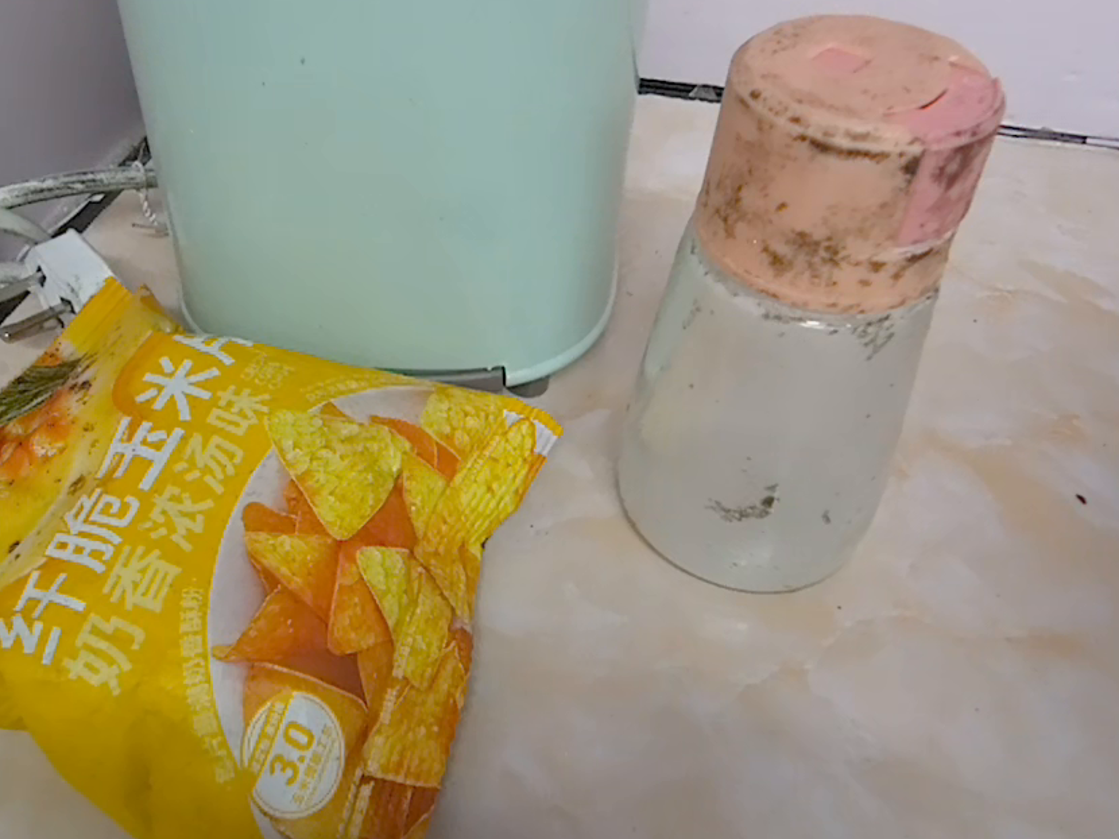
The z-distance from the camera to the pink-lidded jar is 153 mm.
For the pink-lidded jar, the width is 50 mm.
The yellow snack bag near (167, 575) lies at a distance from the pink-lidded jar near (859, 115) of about 146 mm.
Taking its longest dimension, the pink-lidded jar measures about 118 mm.
